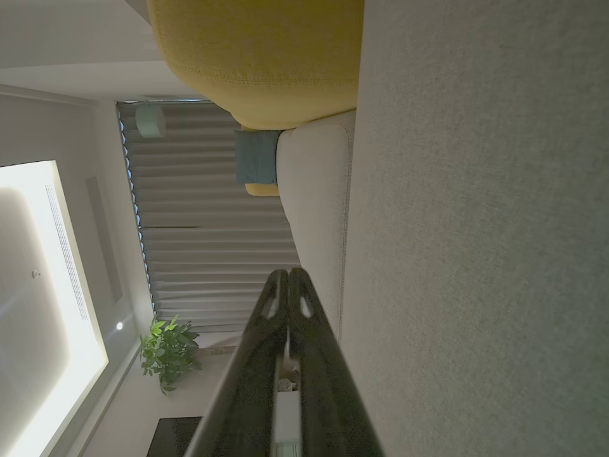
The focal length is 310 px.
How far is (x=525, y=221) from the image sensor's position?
14.4 cm

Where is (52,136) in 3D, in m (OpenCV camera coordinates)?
(-2.311, -0.849, 2.764)

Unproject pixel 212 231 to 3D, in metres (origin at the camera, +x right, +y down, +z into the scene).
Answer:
(-1.177, 0.045, 3.933)

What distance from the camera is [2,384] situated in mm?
2120

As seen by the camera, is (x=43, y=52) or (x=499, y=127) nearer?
(x=499, y=127)

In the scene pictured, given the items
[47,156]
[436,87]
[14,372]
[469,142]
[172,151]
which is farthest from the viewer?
[172,151]

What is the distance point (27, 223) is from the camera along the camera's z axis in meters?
2.513

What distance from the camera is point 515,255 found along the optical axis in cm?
14.9

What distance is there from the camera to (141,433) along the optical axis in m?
2.703

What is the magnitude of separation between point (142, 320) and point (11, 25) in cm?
361.3

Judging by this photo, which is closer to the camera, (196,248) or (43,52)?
(43,52)

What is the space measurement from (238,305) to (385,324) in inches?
165.77

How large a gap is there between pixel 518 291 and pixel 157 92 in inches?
134.85

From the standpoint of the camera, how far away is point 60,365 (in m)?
2.797

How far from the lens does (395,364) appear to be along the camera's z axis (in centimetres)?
26.5

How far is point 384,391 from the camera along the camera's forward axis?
0.946 feet

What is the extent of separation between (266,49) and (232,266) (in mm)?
3787

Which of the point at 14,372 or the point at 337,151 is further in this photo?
the point at 14,372

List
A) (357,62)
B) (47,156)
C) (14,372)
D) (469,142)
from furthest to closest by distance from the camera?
(47,156), (14,372), (357,62), (469,142)

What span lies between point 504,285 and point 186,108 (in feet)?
12.841

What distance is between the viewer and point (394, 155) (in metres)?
0.267

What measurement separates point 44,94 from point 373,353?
3.376 meters

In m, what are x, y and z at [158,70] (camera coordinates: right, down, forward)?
(-0.880, -0.952, 1.892)
